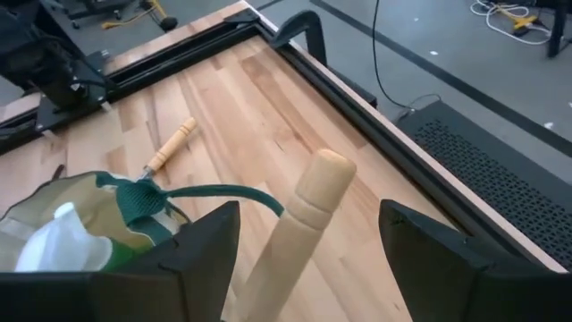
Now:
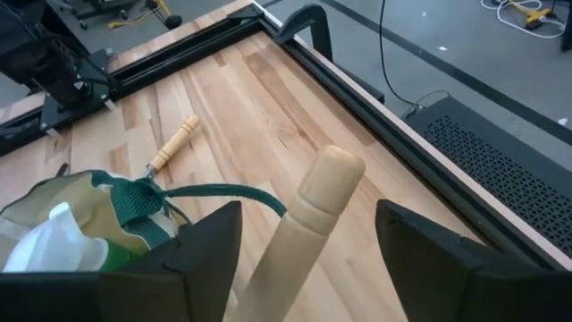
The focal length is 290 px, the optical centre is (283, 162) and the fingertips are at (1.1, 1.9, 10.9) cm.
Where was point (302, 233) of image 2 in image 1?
[300, 229]
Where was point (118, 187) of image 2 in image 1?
[122, 187]
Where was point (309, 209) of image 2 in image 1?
[306, 207]
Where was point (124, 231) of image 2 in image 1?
[129, 229]
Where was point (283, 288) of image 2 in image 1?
[280, 283]
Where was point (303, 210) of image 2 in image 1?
[300, 208]
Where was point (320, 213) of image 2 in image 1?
[316, 210]
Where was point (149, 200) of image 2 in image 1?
[152, 200]
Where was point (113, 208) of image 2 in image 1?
[118, 208]
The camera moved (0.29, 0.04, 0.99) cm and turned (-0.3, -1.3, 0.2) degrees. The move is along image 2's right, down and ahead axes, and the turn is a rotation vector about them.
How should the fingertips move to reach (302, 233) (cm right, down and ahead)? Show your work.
In image 1: (300, 229)
Lens distortion: small
With the camera's turn undone = (300, 229) rotated by (0.3, 1.3, -0.2) degrees = (307, 227)
Disparity in y = 227 - 233 = -6 px, too small to triangulate
Estimated depth ≈ 9.6 cm
Right of the camera = (x - centre x) * depth / focal length = (302 - 283) * 9.6 / 290 = 0.6 cm
Down from the camera = (y - centre y) * depth / focal length = (233 - 162) * 9.6 / 290 = 2.4 cm
From the fingertips = (right, down, depth) - fingertips = (0.6, 2.4, 9.6) - (1.1, 1.9, 10.9) = (-0.5, 0.5, -1.3) cm
Between the fingers? yes
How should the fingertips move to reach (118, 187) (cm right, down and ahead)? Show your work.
In image 1: (122, 187)
Lens distortion: small
With the camera's turn undone = (122, 187) rotated by (0.3, 1.3, -0.2) degrees = (131, 186)
Disparity in x = 131 - 118 = 13 px
Pixels from centre = 131 - 283 = -152 px
Depth = (focal length * move right - pixels from centre * move ahead) / disparity = (290 * 0.29 - (-152) * 0.99) / 13 = (84.1 - (-150.48)) / 13 = 234.58 / 13 = 18.0 cm
Right of the camera = (x - centre x) * depth / focal length = (118 - 283) * 18.0 / 290 = -10.2 cm
Down from the camera = (y - centre y) * depth / focal length = (187 - 162) * 18.0 / 290 = 1.6 cm
From the fingertips = (right, down, depth) - fingertips = (-10.2, 1.6, 18.0) - (1.1, 1.9, 10.9) = (-11.3, -0.3, 7.1) cm
Between the fingers? no
